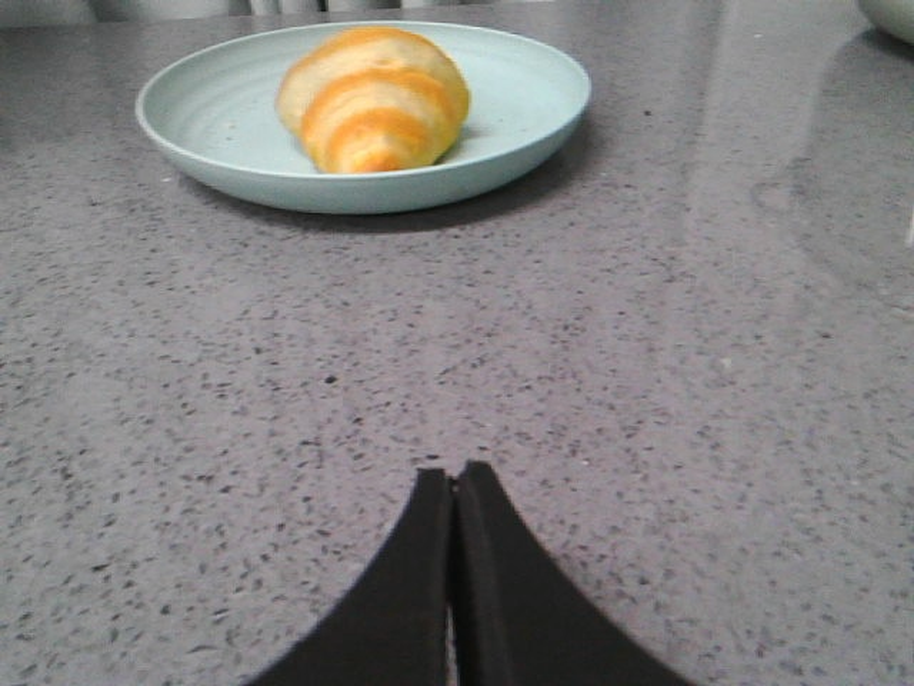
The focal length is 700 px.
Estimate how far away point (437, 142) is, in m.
0.290
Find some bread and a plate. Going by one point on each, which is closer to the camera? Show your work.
Bread: pixel (376, 100), depth: about 27.0 cm
Plate: pixel (204, 110), depth: about 33.9 cm
Depths: 27.0 < 33.9
Closer: bread
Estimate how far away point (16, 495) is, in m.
0.169
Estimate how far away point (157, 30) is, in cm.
48.8
